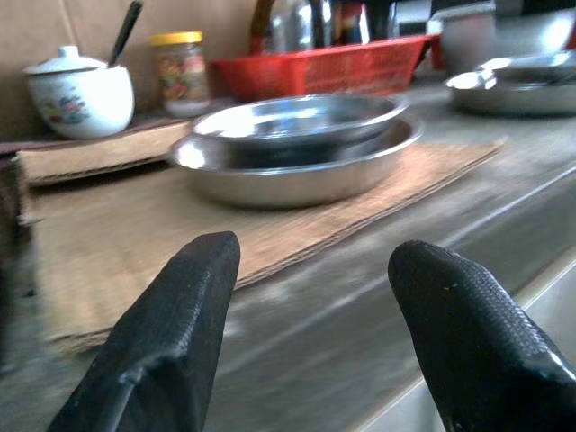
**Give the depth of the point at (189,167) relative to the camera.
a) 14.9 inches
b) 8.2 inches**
b

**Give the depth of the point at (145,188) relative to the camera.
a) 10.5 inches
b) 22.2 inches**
a

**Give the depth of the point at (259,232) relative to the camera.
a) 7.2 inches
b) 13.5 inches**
a

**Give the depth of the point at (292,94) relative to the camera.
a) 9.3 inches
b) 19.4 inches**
b

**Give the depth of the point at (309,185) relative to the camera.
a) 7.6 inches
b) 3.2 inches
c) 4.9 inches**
a

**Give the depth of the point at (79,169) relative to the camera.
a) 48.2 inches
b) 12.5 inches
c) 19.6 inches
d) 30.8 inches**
b

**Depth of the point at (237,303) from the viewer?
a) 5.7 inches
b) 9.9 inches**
a

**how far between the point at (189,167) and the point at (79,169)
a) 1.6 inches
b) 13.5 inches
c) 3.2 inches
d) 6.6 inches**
d

